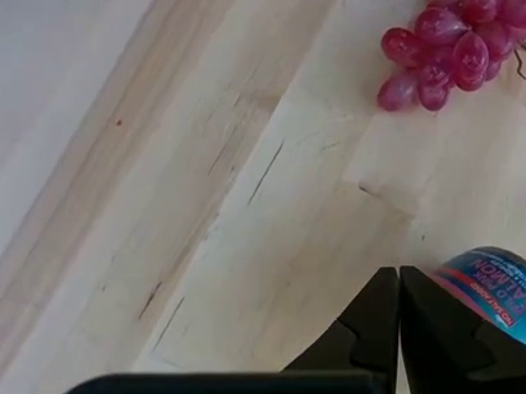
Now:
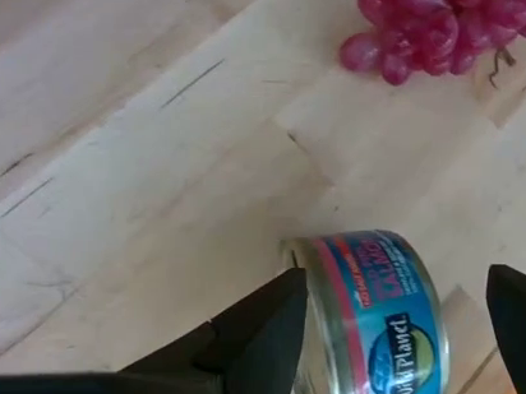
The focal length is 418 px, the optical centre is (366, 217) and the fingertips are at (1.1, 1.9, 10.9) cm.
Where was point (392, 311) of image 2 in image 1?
out of view
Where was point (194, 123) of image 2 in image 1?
[279, 207]
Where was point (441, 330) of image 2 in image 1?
out of view
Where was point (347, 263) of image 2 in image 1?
[476, 291]
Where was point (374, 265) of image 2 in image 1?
[499, 286]
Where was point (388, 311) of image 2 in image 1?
out of view
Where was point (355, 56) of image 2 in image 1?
[394, 98]
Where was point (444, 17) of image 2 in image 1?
[471, 39]
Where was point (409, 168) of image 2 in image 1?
[472, 178]
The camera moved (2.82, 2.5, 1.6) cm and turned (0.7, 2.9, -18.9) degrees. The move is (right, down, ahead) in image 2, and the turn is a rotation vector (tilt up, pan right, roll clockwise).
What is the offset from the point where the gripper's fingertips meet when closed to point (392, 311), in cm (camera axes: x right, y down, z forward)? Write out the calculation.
In image 1: out of view, so can't triangulate
Depth by eye ~ 13.5 cm
Right of the camera = (x - centre x) * depth / focal length = (392 - 366) * 13.5 / 418 = 0.8 cm
Down from the camera = (y - centre y) * depth / focal length = (311 - 217) * 13.5 / 418 = 3.0 cm
Offset = (right, down, depth) - fingertips = (0.8, 3.0, 13.5) - (1.1, 1.9, 10.9) = (-0.3, 1.1, 2.6) cm
Between the fingers? no
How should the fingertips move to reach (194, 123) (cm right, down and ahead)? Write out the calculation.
In image 1: (279, 207)
Lens distortion: small
Without the rotation = (279, 207) rotated by (-0.7, -2.9, 18.9) degrees = (264, 181)
Parallax in x = 264 - 194 = 70 px
Pixels from centre = 264 - 366 = -102 px
Depth = (focal length * move right - pixels from centre * move ahead) / parallax = (418 * 2.82 - (-102) * 1.6) / 70 = (1178.76 - (-163.2)) / 70 = 1341.96 / 70 = 19.2 cm
Right of the camera = (x - centre x) * depth / focal length = (194 - 366) * 19.2 / 418 = -7.9 cm
Down from the camera = (y - centre y) * depth / focal length = (123 - 217) * 19.2 / 418 = -4.3 cm
Offset = (right, down, depth) - fingertips = (-7.9, -4.3, 19.2) - (1.1, 1.9, 10.9) = (-9.0, -6.2, 8.3) cm
Between the fingers? no
